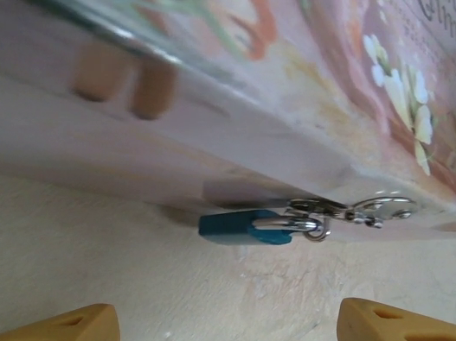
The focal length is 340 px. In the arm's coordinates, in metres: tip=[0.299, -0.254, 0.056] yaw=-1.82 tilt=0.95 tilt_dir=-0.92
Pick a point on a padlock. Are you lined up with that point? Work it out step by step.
Padlock: pixel (239, 227)
Going straight down, the gripper lands at: (153, 305)
Gap right in the image ≈ 0.011 m
Gap up in the image ≈ 0.026 m
Image right, in the arm's axes = (cos(yaw), sin(yaw)) = (cos(-1.82), sin(-1.82)) = (-0.247, -0.969)
Image up, in the arm's axes = (-sin(yaw), cos(yaw)) = (0.969, -0.247)
Move = gap right * image right + gap up * image up = 0.011 * (-0.247, -0.969) + 0.026 * (0.969, -0.247) = (0.022, -0.017) m
Goal = tip + move = (0.299, -0.254) + (0.022, -0.017) = (0.321, -0.271) m
Length of the move = sqrt(0.022^2 + (-0.017)^2) = 0.028 m
Lined up (within 0.02 m)? 0.028 >= 0.02, so no
